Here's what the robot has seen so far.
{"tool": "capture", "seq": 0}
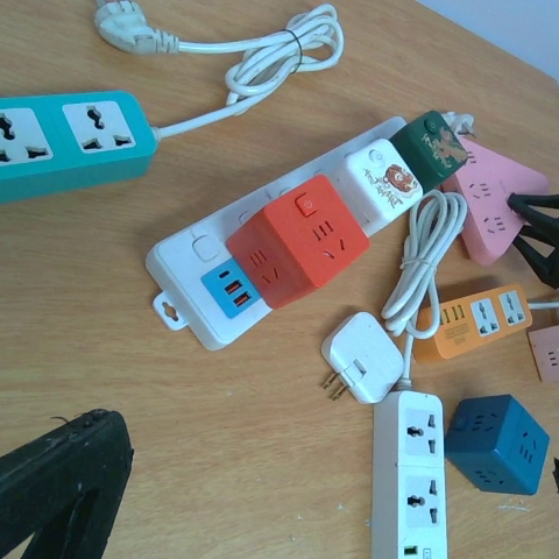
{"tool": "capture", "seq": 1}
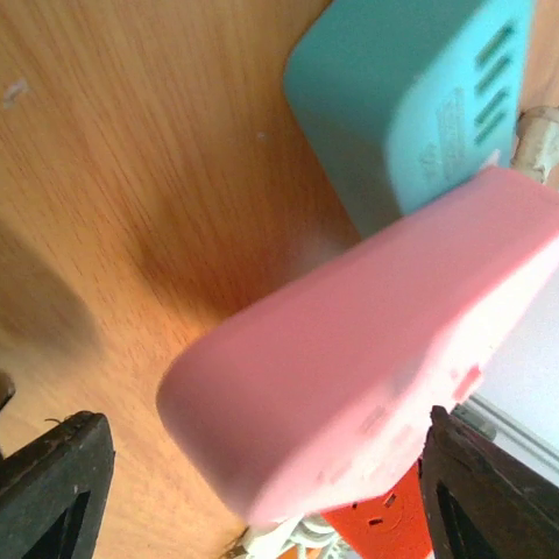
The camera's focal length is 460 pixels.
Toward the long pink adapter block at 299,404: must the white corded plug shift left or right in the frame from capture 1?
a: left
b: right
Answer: a
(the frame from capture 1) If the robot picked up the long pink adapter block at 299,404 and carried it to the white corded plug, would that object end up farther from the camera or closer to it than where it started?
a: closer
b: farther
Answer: b
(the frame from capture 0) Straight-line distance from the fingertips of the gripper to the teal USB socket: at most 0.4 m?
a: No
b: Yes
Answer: b
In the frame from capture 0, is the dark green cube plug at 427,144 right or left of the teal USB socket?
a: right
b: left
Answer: a
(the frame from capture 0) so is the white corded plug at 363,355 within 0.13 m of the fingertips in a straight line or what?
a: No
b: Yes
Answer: a
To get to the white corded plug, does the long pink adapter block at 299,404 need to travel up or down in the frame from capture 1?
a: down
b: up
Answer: b
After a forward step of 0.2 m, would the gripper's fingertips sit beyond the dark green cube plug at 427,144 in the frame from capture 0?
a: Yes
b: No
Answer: b
